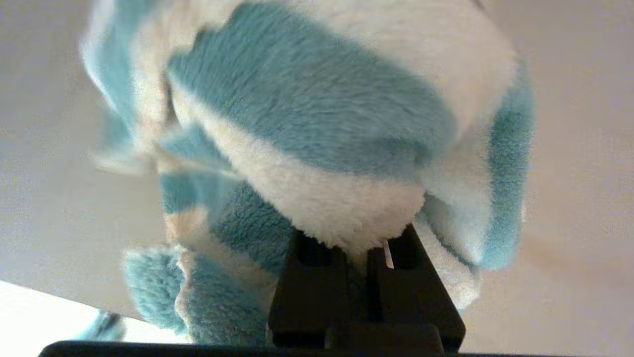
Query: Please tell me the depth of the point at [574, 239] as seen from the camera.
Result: approx. 0.381 metres
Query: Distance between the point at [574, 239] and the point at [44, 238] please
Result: approx. 0.540 metres
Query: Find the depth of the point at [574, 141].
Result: approx. 0.376 metres
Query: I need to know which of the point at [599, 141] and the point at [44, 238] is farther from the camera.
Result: the point at [599, 141]
